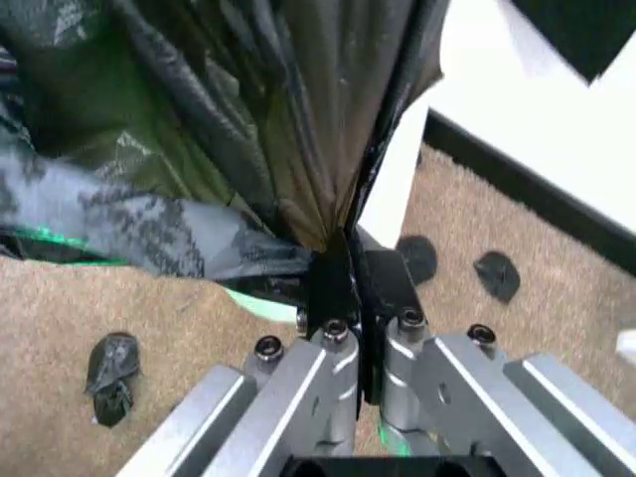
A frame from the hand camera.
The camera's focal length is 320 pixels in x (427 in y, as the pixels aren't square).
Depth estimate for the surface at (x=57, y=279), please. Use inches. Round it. Roughly 18 inches.
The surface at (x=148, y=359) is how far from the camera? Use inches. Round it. Somewhere near 16 inches.
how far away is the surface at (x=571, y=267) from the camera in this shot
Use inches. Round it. It's roughly 19 inches from the lens.
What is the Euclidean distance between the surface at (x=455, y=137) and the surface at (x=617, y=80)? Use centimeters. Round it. It's about 20 centimeters.
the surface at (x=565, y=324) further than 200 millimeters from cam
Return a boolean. true
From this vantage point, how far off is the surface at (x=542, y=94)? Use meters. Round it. 0.42 meters.
